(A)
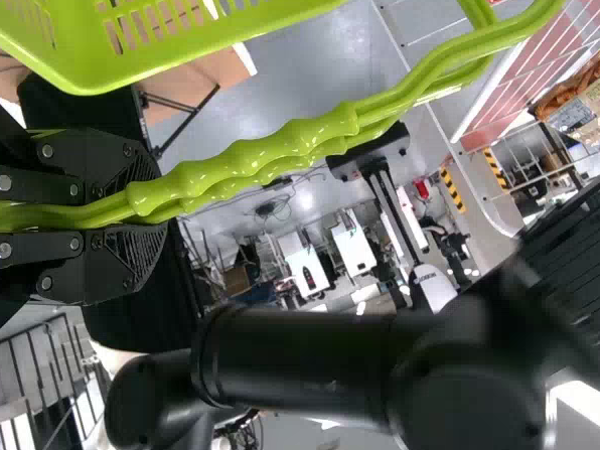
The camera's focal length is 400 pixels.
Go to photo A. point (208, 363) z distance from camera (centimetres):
30.4
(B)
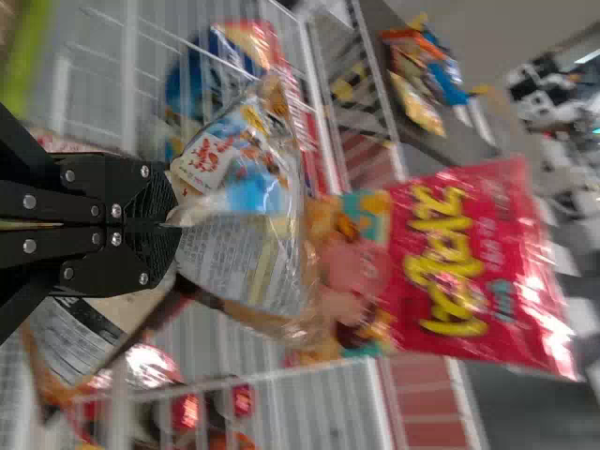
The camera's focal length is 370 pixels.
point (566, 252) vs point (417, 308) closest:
point (417, 308)
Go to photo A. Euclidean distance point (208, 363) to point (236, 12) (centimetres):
27.4
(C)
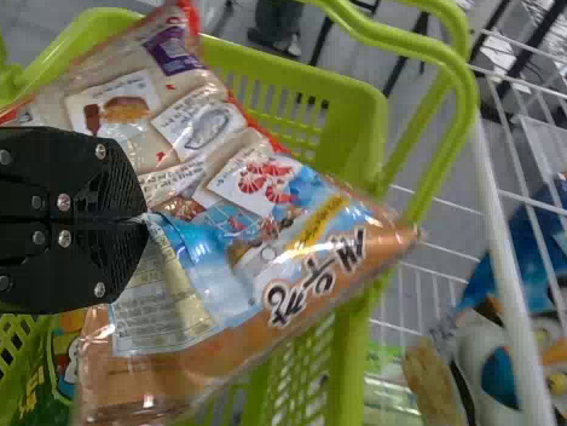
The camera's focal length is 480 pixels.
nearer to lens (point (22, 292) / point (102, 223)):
point (22, 292)
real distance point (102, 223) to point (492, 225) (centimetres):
20.7
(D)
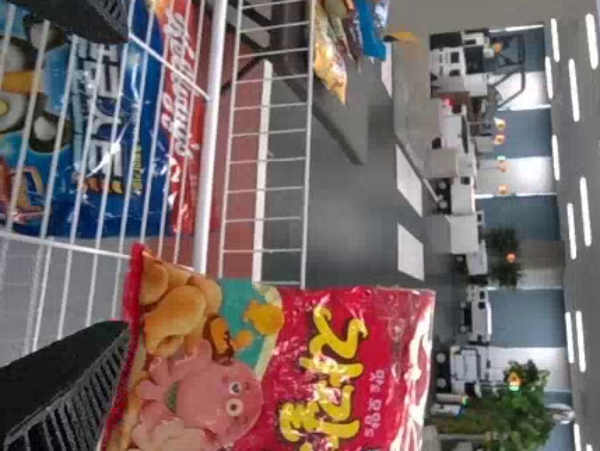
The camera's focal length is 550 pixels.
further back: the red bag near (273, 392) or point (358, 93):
point (358, 93)
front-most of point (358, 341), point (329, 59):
point (358, 341)
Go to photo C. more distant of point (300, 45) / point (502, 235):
point (300, 45)
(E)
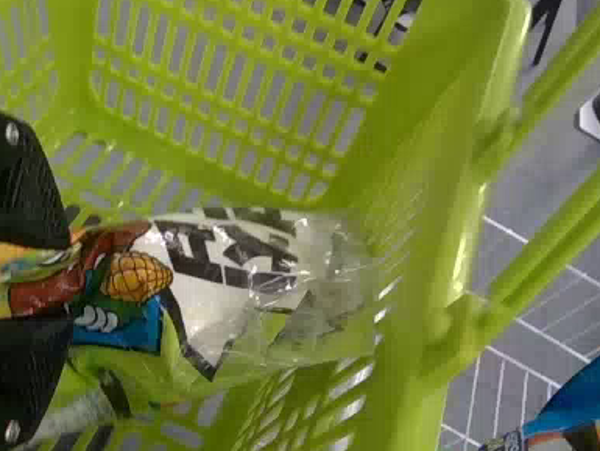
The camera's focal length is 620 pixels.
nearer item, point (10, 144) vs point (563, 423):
point (10, 144)
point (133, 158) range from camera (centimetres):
40.2
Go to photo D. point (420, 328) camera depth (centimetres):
42.3
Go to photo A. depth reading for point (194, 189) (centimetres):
16.5
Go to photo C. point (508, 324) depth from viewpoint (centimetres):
22.3
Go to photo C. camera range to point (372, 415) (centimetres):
66.7
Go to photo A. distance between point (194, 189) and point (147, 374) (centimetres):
24.3
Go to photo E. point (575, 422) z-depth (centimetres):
36.4
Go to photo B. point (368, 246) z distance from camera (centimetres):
30.8
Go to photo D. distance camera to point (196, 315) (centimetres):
38.2
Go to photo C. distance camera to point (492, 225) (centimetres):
26.2
